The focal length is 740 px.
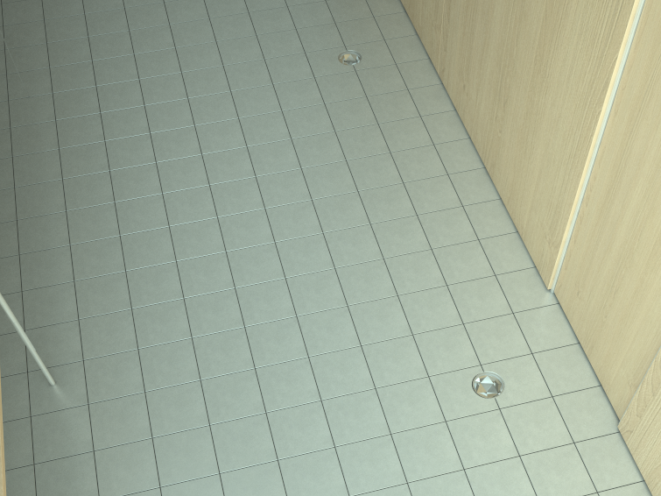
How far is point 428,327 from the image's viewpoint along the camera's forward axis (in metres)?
4.58

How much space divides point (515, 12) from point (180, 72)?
2.76m

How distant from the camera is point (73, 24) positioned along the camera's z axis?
695 centimetres

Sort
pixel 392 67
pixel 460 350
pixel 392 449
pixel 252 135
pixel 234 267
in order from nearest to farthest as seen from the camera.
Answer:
pixel 392 449 < pixel 460 350 < pixel 234 267 < pixel 252 135 < pixel 392 67

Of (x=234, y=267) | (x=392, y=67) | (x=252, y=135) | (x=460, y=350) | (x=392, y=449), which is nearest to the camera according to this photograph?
(x=392, y=449)

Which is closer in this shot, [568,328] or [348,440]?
[348,440]

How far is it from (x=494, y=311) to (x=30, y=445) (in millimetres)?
2822

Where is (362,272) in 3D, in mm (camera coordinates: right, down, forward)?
(206, 157, 4919)

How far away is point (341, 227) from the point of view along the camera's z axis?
17.1 ft

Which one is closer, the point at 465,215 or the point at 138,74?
the point at 465,215

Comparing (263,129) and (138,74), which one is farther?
(138,74)

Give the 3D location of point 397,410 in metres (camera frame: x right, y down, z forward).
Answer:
(0.37, 0.88, 4.16)

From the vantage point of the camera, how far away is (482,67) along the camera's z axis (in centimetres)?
539

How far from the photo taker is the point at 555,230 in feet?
14.9

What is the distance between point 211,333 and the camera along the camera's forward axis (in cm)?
461

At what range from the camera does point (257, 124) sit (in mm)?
6001

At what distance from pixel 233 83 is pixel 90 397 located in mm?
2933

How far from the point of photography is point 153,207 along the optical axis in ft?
17.8

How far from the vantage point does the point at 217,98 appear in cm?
622

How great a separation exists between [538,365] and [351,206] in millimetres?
1740

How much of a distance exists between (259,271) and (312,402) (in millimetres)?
1076

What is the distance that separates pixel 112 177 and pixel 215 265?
1.14m

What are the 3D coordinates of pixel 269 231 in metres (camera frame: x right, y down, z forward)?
(-0.40, -0.09, 5.21)
